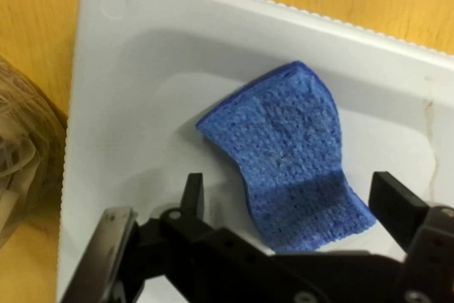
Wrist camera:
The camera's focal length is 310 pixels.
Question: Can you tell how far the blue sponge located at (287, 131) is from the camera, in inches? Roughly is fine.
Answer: 6

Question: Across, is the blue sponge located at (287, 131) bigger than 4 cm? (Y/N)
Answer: Y

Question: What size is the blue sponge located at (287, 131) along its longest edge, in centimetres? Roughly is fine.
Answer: 11

